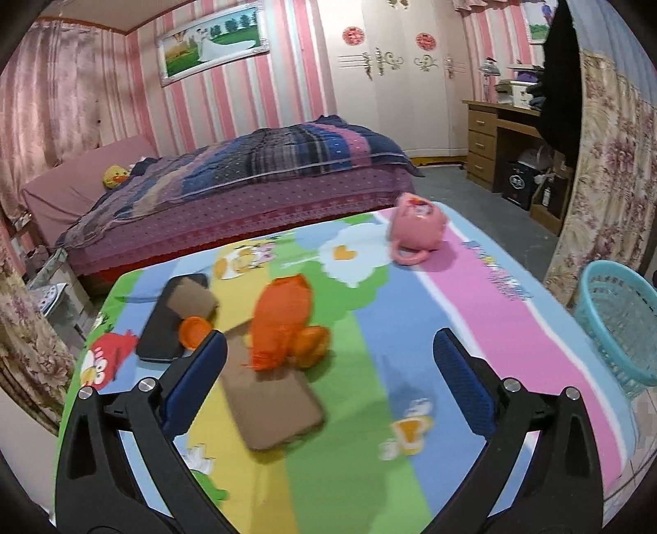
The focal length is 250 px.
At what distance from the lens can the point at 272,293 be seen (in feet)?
0.99

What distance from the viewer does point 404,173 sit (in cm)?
102.2

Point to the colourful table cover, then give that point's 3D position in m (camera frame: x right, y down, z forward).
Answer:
(472, 311), at (0.162, 0.057, 0.250)

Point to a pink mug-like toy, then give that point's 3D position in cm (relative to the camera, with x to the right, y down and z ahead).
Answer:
(417, 234), at (11.9, -3.6, 32.5)

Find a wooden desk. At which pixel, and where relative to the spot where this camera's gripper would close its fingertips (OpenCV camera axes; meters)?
(500, 143), offset (1.330, -0.941, 1.340)

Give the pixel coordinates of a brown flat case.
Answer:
(270, 406)

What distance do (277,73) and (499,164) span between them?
242.5 cm

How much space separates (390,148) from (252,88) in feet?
7.32

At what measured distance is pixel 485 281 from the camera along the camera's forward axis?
281mm

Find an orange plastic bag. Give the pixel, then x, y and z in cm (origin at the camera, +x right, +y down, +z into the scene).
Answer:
(283, 321), at (-4.7, 6.2, 25.9)

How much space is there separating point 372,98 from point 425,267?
2297 millimetres

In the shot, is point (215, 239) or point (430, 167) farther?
point (430, 167)

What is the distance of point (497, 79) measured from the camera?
1475 mm

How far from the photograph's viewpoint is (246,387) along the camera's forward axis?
21.5 centimetres

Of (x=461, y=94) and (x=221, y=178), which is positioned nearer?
(x=221, y=178)

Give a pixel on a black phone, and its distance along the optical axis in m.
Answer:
[162, 336], 0.261 m

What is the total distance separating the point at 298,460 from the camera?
0.511ft

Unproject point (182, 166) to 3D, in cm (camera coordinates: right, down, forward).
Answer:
(-101.6, -66.0, 146.9)

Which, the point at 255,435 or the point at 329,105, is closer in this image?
the point at 255,435

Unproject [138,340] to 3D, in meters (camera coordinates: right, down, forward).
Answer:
(-0.252, 0.106, 0.257)

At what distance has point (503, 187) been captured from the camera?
5.235 ft

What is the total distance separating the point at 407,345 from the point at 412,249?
0.524 ft

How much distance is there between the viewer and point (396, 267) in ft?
1.11
